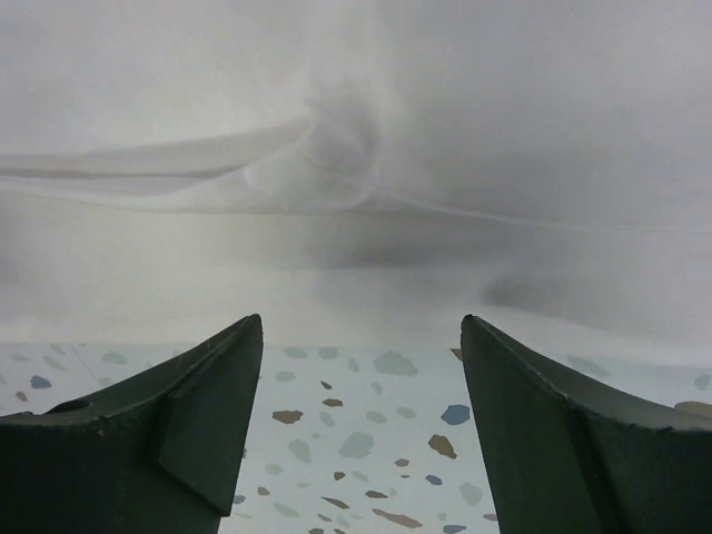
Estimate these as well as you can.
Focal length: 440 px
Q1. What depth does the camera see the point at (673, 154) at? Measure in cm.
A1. 12.3 cm

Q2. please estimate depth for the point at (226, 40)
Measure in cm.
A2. 13.3 cm

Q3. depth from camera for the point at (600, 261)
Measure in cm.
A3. 14.6 cm

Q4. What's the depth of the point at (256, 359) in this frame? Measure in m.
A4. 0.141 m

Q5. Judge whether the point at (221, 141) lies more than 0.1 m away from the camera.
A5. Yes

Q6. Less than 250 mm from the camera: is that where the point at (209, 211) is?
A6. Yes

